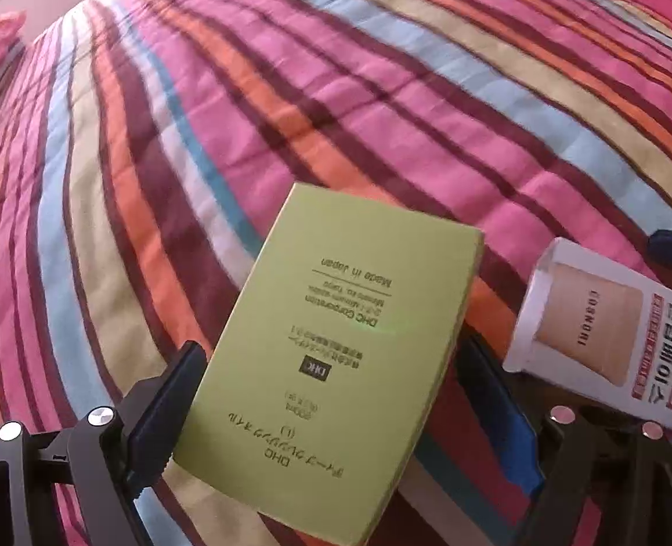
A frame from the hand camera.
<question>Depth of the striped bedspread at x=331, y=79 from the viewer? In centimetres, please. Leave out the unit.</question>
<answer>19</answer>
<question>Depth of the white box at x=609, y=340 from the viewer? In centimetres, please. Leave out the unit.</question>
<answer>9</answer>
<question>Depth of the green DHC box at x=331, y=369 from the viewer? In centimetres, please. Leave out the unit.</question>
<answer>8</answer>
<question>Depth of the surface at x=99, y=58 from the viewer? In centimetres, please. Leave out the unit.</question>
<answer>30</answer>
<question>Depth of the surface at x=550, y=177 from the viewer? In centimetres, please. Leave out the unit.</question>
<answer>14</answer>
